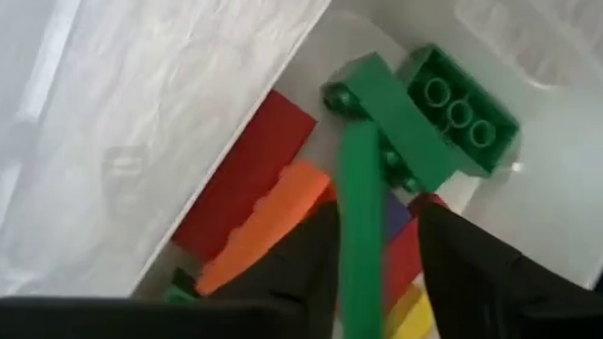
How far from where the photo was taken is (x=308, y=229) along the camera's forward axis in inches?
3.37

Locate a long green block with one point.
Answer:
(363, 237)

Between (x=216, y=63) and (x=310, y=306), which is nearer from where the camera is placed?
(x=310, y=306)

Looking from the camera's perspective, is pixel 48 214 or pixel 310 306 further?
pixel 48 214

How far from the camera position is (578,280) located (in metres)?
0.165

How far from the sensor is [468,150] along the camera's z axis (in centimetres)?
20.1

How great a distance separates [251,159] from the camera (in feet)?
0.578

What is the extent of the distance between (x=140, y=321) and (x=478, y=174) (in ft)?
0.644

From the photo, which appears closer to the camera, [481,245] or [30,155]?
[481,245]

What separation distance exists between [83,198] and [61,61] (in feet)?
0.187

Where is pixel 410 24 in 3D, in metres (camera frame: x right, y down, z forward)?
(0.052, -0.069, 0.189)

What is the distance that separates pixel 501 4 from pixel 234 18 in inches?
4.41

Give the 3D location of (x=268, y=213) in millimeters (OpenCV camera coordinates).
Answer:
(-13, 18, 167)

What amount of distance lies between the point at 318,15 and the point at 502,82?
92 mm

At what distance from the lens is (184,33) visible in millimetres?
179

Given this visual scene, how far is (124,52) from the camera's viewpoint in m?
0.175

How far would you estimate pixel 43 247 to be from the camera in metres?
0.177

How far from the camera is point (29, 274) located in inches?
6.95
